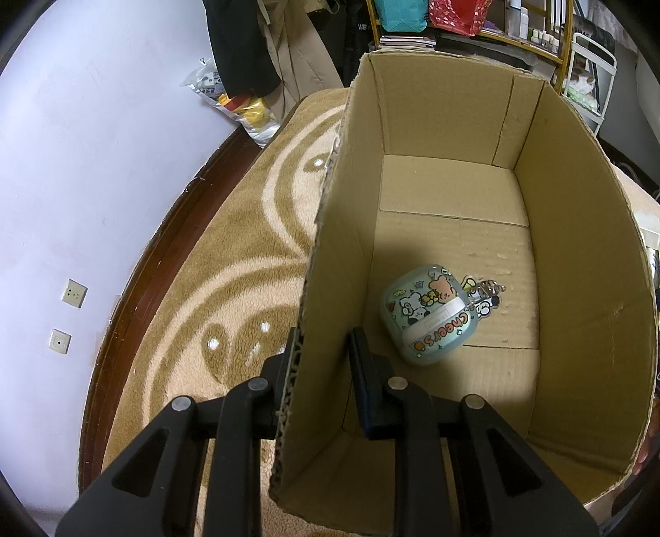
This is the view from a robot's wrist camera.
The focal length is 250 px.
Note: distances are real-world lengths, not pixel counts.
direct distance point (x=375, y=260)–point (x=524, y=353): 0.135 metres
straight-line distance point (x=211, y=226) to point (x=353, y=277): 0.221 metres
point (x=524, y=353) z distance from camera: 0.133 metres
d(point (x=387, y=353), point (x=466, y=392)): 0.062 metres
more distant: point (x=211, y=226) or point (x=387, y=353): point (x=211, y=226)
